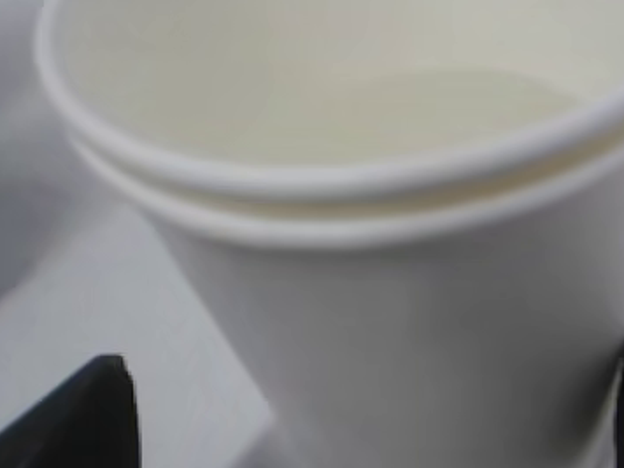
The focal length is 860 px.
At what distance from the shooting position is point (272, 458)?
152 millimetres

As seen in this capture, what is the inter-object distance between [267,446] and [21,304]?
0.232ft

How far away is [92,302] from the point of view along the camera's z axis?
18.9 centimetres

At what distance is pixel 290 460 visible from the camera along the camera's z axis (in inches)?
5.93

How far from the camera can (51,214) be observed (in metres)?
0.214

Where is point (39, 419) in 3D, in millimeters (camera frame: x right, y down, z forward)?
(-31, 21, 101)

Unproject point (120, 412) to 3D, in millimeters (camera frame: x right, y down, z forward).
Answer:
(-25, 23, 115)

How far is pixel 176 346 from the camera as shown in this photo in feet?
0.575

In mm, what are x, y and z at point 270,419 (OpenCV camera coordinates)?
(-7, 34, 157)

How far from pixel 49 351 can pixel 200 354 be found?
0.033 m

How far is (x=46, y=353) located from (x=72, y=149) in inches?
2.74

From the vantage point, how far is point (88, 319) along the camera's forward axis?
0.608 ft

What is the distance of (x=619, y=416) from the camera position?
115 mm

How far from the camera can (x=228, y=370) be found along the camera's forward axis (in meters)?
0.168

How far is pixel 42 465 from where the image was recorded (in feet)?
0.303
